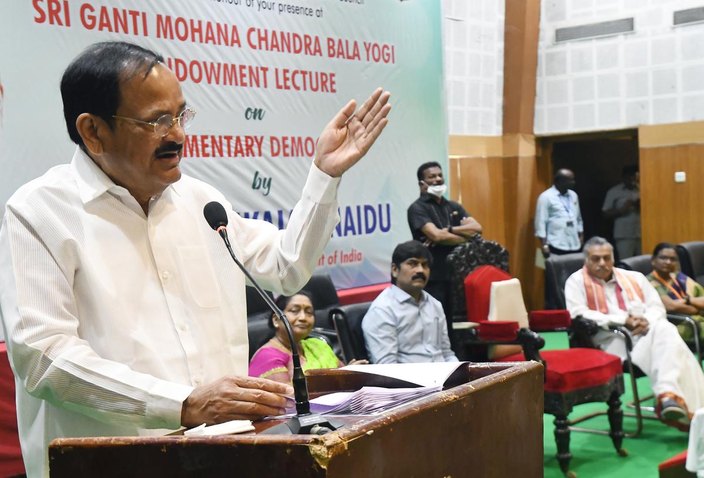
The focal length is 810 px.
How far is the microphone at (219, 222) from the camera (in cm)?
114.4
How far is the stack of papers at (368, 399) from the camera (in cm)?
116.8
